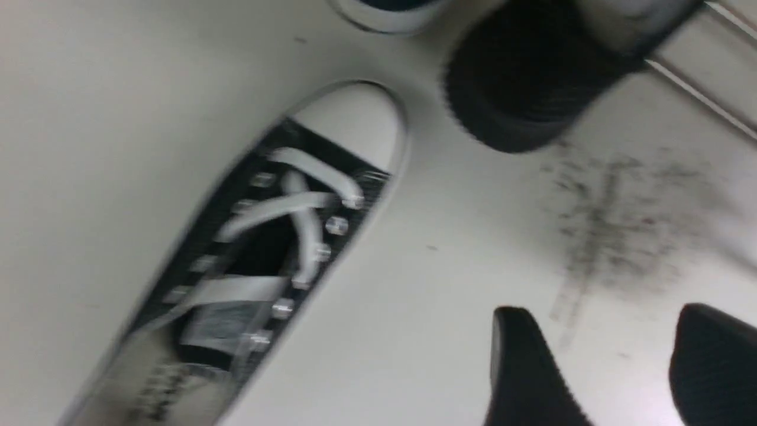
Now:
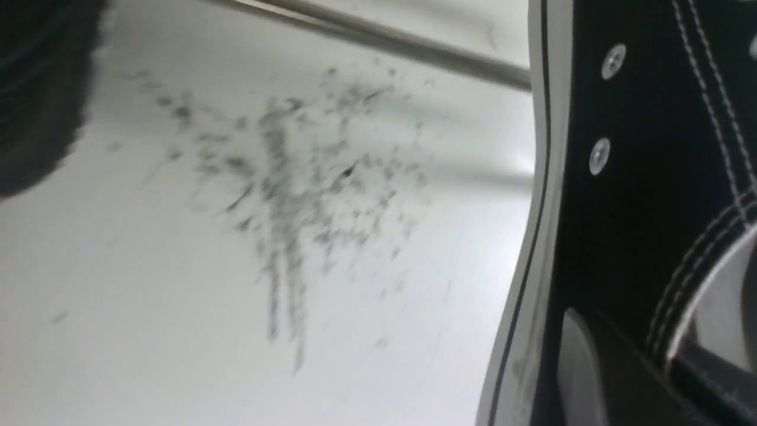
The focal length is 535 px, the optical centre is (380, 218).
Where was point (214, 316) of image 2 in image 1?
[521, 284]
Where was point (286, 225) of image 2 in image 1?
[593, 241]
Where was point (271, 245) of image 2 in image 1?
[578, 251]
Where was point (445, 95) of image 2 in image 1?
[736, 194]
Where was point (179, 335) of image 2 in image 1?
[493, 287]
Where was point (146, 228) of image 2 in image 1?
[500, 201]
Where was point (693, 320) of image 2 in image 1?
moved
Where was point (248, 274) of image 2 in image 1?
[555, 264]
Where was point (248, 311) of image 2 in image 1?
[545, 291]
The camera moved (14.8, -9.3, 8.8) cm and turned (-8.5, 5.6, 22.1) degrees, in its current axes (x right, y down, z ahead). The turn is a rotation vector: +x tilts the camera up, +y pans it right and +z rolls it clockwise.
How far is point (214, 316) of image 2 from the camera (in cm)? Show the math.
In image 1: (521, 284)
Lens distortion: small
With the camera's turn undone = (521, 284) rotated by (8.5, -5.6, -22.1) degrees = (467, 159)
Parallax in x = 467 - 214 = 253 px
Pixels from centre = 467 - 380 = 87 px
Depth = (focal length × move right - pixels from centre × move ahead) / parallax = (535 × 14.8 - 87 × 8.8) / 253 = (7918 - 765.6) / 253 = 7152.4 / 253 = 28.3 cm
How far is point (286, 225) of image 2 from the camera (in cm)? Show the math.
In image 1: (593, 241)
Lens distortion: small
With the camera's turn undone = (593, 241) rotated by (8.5, -5.6, -22.1) degrees = (517, 93)
Parallax in x = 517 - 286 = 231 px
Pixels from centre = 517 - 380 = 137 px
Depth = (focal length × move right - pixels from centre × move ahead) / parallax = (535 × 14.8 - 137 × 8.8) / 231 = (7918 - 1205.6) / 231 = 6712.4 / 231 = 29.1 cm
